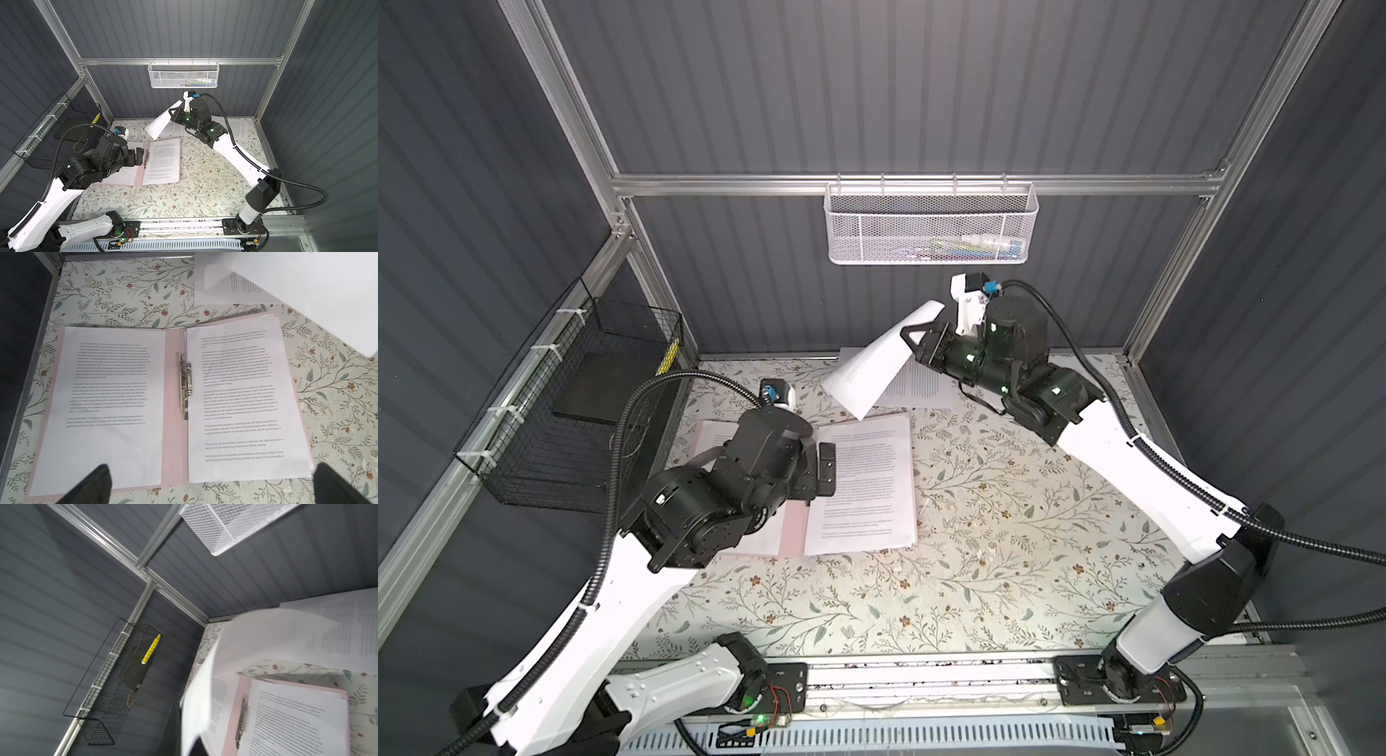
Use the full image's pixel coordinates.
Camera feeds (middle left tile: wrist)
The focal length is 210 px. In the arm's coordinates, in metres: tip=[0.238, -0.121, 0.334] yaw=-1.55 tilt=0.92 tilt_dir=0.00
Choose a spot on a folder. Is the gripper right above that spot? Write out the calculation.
Folder: pixel (172, 365)
Going straight down, the gripper lands at: (205, 468)
Error right in the picture ≈ -0.074 m
Error up in the picture ≈ 0.191 m
Picture right, in the arm's axes = (cos(yaw), sin(yaw)) = (cos(-1.55), sin(-1.55)) = (0.021, -1.000)
Picture up, in the arm's axes = (-sin(yaw), cos(yaw)) = (1.000, 0.021)
Move = error right · picture right + error up · picture up = -0.074 · (0.021, -1.000) + 0.191 · (1.000, 0.021) = (0.189, 0.078) m
Target = tip + move = (0.238, -0.121) + (0.189, 0.078) = (0.427, -0.043) m
Length of the move = √(0.189² + 0.078²) = 0.204 m
Lined up (within 0.02 m)? 0.204 ≥ 0.02, so no
